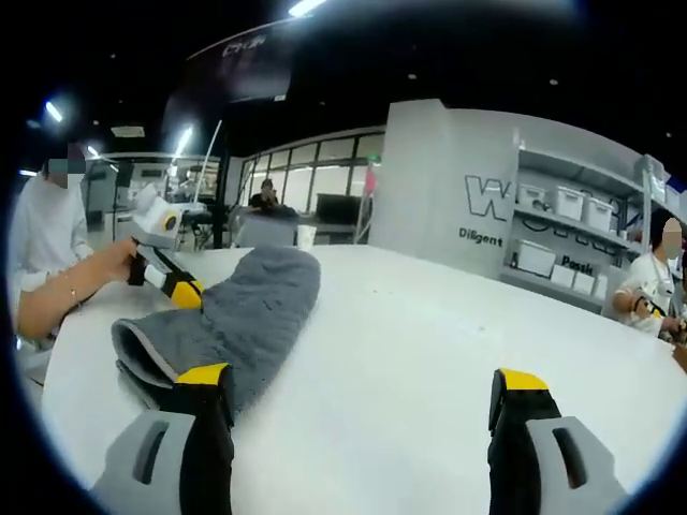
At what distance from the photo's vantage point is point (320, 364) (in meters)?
0.222

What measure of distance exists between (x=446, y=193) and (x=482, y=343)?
248.8 centimetres

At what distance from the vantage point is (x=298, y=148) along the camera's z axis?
4.533m

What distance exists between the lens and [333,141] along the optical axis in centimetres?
396.5

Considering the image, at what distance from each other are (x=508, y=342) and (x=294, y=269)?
37.4cm

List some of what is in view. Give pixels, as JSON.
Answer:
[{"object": "towel", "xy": [232, 315]}]

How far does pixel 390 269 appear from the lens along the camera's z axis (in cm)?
71.0

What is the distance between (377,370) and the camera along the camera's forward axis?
226 millimetres

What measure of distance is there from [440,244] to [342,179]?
227.6 cm

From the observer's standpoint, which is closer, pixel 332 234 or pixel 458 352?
pixel 458 352

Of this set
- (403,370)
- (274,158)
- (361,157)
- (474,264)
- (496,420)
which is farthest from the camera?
(274,158)

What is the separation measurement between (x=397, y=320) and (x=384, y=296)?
10.7cm

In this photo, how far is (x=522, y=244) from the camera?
166.9 centimetres

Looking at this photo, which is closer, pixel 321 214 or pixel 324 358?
pixel 324 358

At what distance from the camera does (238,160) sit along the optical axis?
5107mm

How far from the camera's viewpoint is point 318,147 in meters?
4.207

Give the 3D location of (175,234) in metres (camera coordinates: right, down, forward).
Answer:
(-0.265, -0.048, 0.254)

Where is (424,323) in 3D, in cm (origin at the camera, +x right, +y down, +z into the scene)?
(11.4, 9.4, 35.7)
